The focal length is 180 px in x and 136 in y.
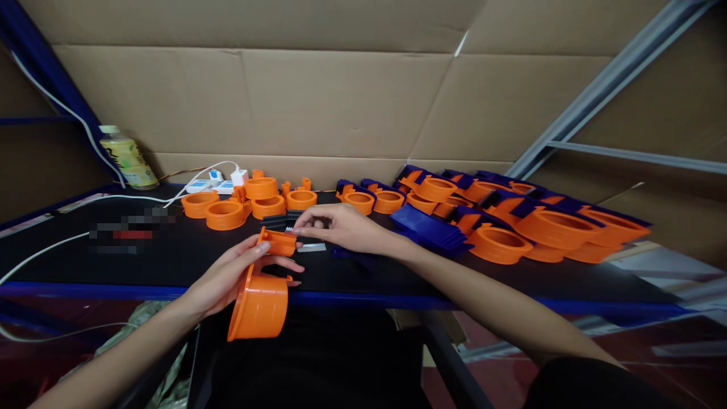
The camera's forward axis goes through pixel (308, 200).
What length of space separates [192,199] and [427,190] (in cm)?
54.7

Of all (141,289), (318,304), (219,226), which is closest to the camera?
(318,304)

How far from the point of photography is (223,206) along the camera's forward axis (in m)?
0.37

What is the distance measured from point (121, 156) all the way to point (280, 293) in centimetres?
54.4

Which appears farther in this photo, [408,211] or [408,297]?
[408,211]

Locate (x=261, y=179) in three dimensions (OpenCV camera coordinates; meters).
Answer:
(-0.110, -0.064, 0.424)

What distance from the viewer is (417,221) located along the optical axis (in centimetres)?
38.0

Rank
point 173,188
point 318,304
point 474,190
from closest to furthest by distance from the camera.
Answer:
point 318,304 → point 474,190 → point 173,188

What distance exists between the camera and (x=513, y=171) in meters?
0.51

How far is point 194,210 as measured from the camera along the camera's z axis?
1.288 ft

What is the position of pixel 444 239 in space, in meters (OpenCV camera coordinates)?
(0.252, 0.095, 0.336)

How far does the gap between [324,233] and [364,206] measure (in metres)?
0.24

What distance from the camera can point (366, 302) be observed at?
311mm

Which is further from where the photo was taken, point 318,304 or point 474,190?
point 474,190

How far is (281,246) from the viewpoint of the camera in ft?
0.88

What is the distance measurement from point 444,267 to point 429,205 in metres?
0.29

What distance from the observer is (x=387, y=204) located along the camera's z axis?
1.506 feet

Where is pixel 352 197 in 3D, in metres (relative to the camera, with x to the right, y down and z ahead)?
(0.110, -0.009, 0.448)

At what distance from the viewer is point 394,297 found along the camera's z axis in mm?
318

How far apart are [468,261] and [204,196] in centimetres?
56.4

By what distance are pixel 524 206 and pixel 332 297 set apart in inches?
17.73

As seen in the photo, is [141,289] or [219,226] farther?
[141,289]

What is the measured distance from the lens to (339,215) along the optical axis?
23.2 cm
